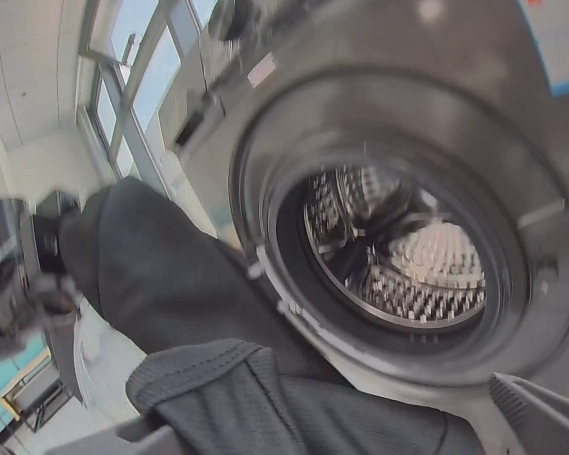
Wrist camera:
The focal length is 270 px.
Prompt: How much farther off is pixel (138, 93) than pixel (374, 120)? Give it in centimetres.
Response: 207.5 centimetres

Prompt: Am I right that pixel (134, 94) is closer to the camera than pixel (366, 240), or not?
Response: no

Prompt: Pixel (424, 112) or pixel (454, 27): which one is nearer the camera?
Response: pixel (454, 27)

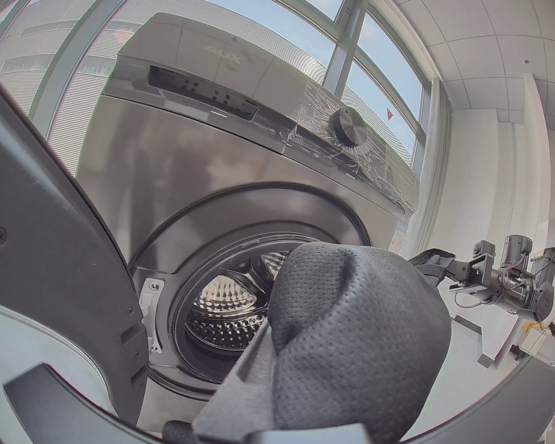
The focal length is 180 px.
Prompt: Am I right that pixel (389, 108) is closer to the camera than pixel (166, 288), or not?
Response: no

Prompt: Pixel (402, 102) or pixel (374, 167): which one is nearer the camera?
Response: pixel (374, 167)

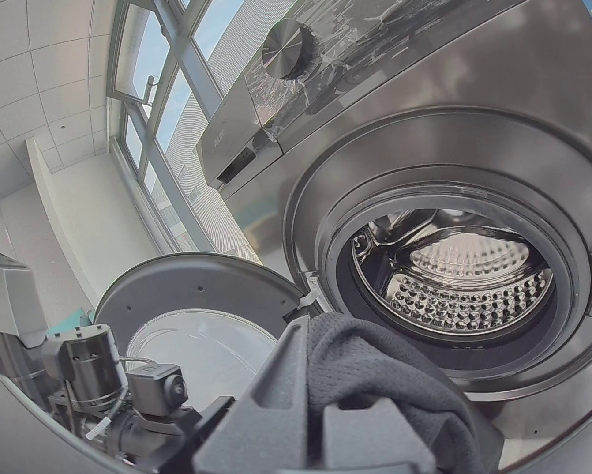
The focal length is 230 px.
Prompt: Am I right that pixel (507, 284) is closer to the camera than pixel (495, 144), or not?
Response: no

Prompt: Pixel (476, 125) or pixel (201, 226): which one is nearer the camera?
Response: pixel (476, 125)

